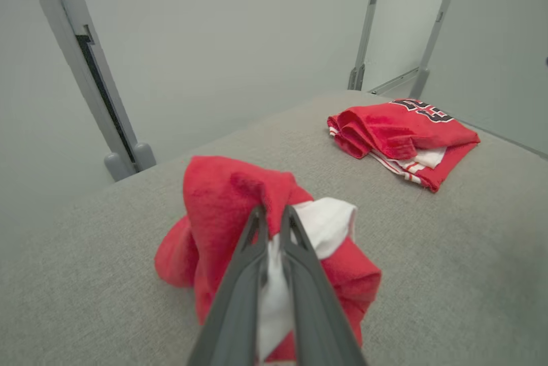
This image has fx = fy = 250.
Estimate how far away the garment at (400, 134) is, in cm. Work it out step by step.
Actual size ≈ 17.1 cm
Endpoints: (345, 110), (459, 160)
Apparent size = √((459 - 345)² + (160 - 110)²) = 124 px
Depth = focal length × actual size / apparent size = 250 × 17.1 / 124 = 34.5 cm
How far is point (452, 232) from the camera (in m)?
0.265
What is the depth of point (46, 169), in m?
0.505
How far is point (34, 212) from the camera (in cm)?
52.6
